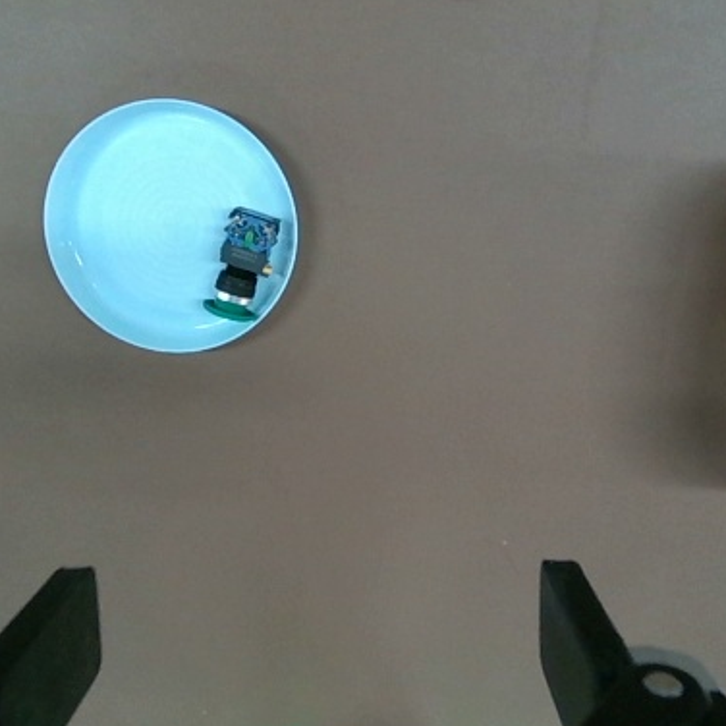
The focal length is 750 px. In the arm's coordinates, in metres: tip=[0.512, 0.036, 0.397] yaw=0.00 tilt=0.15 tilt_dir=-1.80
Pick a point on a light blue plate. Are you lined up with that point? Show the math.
Light blue plate: pixel (143, 190)
Going straight down, the gripper lands at: (374, 254)
Gap right in the picture ≈ -0.168 m
Gap up in the picture ≈ 0.051 m
Picture right, in the arm's axes = (cos(yaw), sin(yaw)) = (cos(0.00), sin(0.00)) = (1.000, 0.000)
Picture up, in the arm's axes = (-sin(yaw), cos(yaw)) = (0.000, 1.000)
Move = gap right × picture right + gap up × picture up = -0.168 × (1.000, 0.000) + 0.051 × (0.000, 1.000) = (-0.168, 0.051) m
New position = tip + move = (0.512, 0.036) + (-0.168, 0.051) = (0.344, 0.087) m
Distance to move = √((-0.168)² + 0.051²) = 0.176 m
Lined up (within 0.02 m)? 0.176 ≥ 0.02, so no
